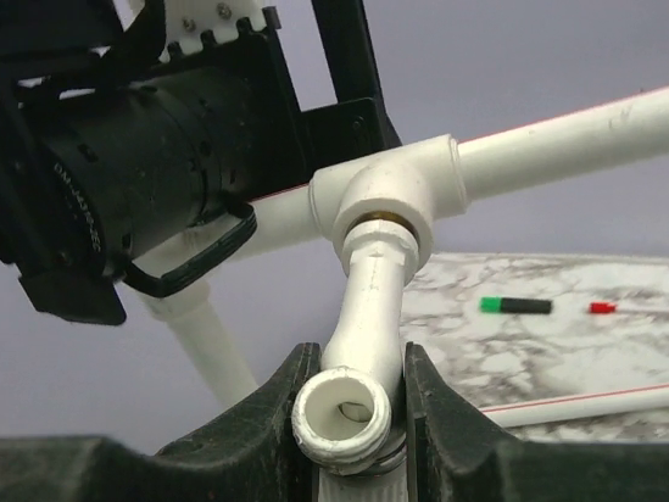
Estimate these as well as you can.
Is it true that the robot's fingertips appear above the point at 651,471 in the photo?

yes

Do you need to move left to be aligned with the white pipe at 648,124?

no

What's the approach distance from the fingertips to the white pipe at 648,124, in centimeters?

7.0 cm

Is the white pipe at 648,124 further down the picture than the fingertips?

no

